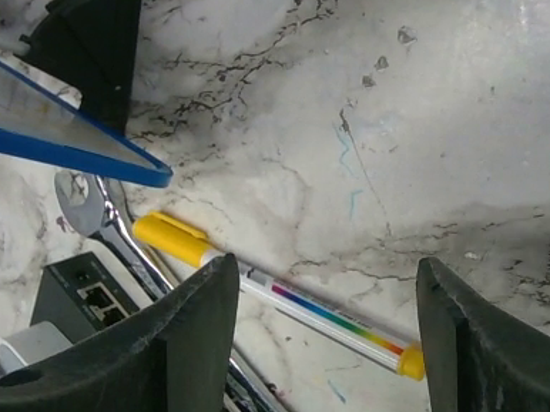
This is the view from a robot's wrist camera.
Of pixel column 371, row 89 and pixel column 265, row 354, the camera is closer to pixel column 371, row 89.
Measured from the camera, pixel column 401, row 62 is 6.5 in away.
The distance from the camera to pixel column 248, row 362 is 9.5 in.
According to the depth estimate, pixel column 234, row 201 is 8.9 in from the camera.
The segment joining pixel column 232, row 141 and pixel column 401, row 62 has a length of 3.1 in.
